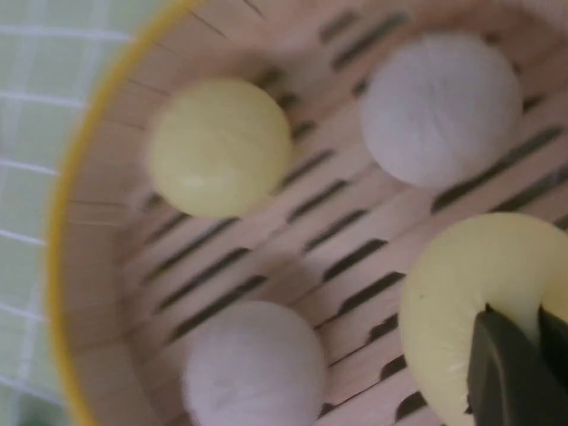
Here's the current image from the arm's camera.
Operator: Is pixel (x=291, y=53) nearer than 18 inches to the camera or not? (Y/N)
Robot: Y
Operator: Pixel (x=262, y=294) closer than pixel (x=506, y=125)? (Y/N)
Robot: N
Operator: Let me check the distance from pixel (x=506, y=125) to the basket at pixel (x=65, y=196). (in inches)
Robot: Somewhere around 7.0 inches.
